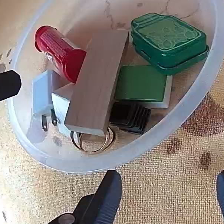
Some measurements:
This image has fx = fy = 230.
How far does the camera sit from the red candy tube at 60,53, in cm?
19.0cm from the camera.
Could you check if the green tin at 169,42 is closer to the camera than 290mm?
yep
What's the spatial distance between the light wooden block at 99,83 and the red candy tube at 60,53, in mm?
Roughly 50mm.
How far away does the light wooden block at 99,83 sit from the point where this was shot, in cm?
I'd say 16.9cm.
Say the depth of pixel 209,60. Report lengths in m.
It's about 0.131m away.
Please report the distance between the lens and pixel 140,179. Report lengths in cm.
Its depth is about 16.6cm.
